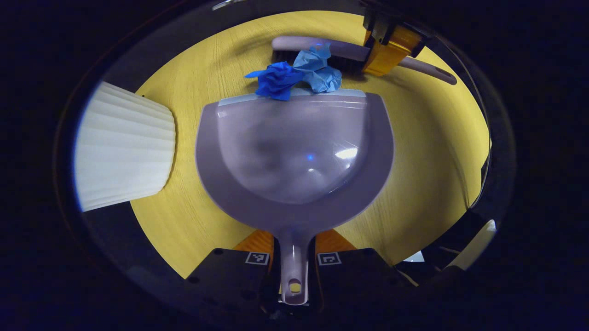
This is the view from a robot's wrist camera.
Would you say the lilac dustpan at pixel (294, 161) sits under 30 cm away from the camera? Yes or no?
yes
In terms of distance from the camera, does pixel (390, 180) exceed pixel (241, 243)? Yes or no?
yes
Order pixel (411, 189) and pixel (240, 207) by distance to the camera: which is closest?
pixel (240, 207)
Say which is more distant from the camera: pixel (369, 191) or pixel (299, 151).
pixel (299, 151)
Report the depth value at pixel (272, 259). Use cm.
7.6 cm
What's the length of the vector from the lilac dustpan at pixel (294, 161) to pixel (299, 151), in cm?
1.3 cm
